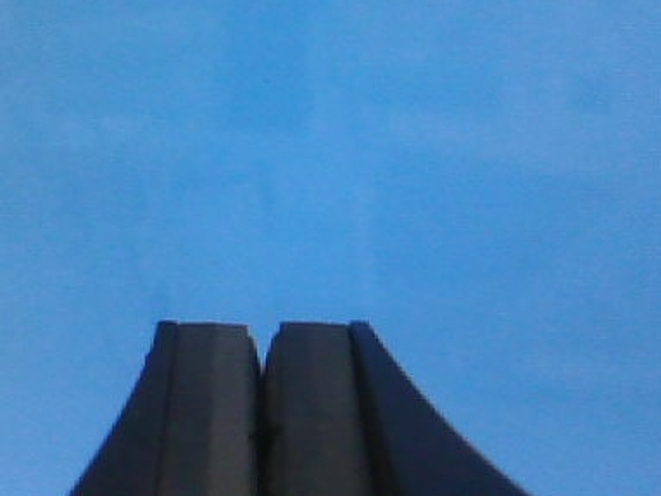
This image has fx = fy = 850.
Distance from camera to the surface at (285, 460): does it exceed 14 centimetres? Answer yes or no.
no
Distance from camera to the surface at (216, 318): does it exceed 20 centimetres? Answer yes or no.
yes
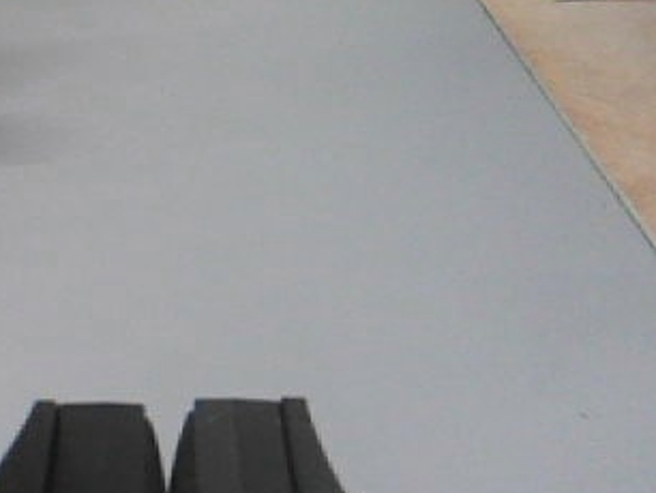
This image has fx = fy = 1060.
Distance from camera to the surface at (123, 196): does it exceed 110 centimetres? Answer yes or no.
yes
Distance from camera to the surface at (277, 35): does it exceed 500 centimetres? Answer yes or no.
no
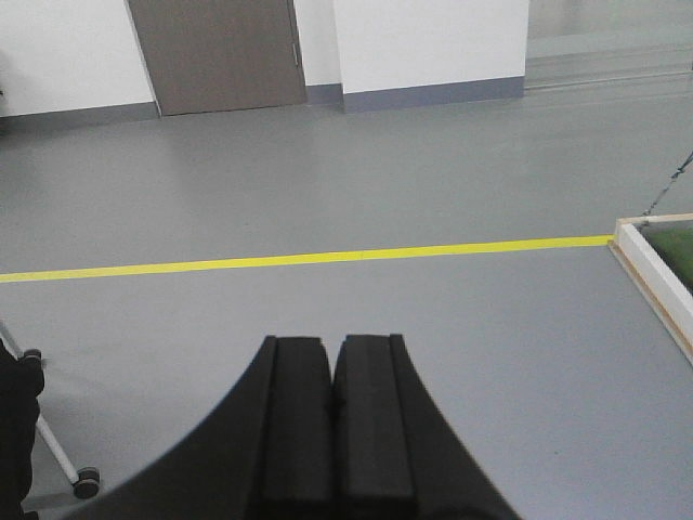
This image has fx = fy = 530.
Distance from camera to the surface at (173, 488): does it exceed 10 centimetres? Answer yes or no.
no
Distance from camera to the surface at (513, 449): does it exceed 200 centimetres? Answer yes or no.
no
